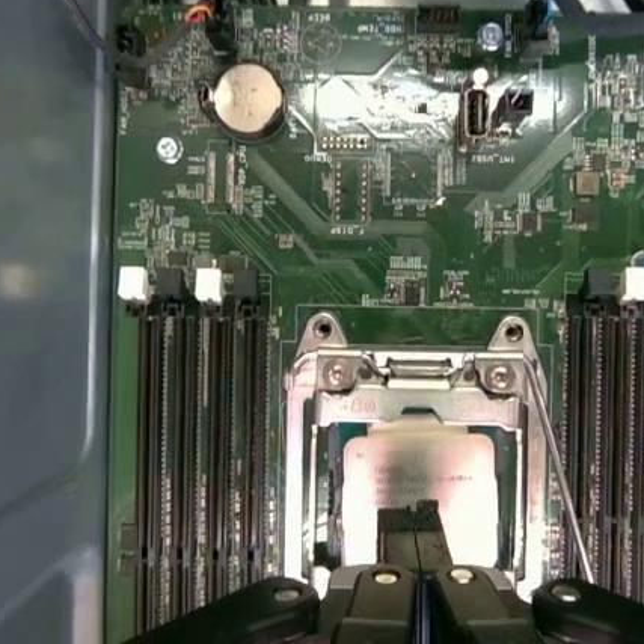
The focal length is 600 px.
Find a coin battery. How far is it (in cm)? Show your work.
Position in the image: (245, 101)
Opposite edges: (224, 69), (268, 137)
Apparent size = sqrt((268 - 224)**2 + (137 - 69)**2) = 81 px
Physical size ~ 2.3 cm
Depth = focal length * physical size / apparent size = 600 * 2.3 / 81 = 17.0 cm
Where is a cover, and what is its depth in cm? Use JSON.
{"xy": [346, 409], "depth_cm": 16.9}
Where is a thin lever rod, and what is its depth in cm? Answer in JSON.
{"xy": [567, 502], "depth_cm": 17.3}
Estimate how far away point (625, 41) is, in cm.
17.8
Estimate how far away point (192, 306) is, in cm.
16.7
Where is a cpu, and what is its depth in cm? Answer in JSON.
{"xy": [417, 468], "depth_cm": 16.7}
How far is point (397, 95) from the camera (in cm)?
17.7
